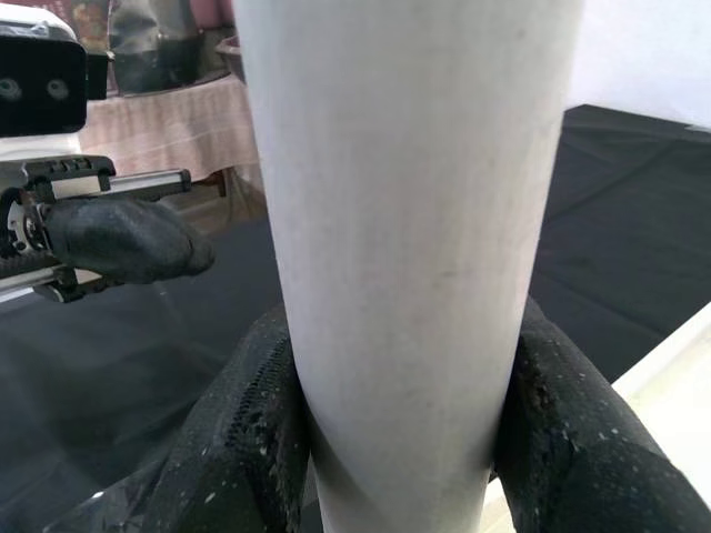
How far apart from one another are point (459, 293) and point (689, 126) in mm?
747

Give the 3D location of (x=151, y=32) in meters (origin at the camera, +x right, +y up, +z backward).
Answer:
(-0.417, 0.467, -0.919)

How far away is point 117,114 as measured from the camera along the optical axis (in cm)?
94.2

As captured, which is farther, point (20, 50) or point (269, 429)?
point (20, 50)

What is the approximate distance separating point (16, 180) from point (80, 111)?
0.041 m

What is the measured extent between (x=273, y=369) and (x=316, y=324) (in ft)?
0.047

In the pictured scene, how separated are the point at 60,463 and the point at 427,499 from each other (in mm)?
280

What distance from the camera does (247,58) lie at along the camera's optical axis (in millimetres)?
55

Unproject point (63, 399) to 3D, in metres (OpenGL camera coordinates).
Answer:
(-0.197, -0.093, -0.304)

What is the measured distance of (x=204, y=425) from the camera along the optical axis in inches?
2.43

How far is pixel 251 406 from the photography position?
0.063 m

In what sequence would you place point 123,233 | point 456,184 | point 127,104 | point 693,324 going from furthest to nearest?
point 127,104 → point 693,324 → point 123,233 → point 456,184

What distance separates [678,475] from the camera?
5.6 centimetres

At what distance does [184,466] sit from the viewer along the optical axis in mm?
58

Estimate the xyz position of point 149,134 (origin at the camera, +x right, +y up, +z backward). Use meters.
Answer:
(-0.459, 0.281, -1.001)

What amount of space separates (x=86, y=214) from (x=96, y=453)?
18.6cm

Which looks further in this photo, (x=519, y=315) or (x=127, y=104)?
(x=127, y=104)

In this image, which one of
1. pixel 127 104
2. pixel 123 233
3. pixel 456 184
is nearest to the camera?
pixel 456 184

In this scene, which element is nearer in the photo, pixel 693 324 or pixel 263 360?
pixel 263 360

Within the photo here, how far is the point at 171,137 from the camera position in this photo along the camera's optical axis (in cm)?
103.7

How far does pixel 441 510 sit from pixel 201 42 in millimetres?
1136

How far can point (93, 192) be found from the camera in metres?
0.192

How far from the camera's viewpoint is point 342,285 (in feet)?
0.179
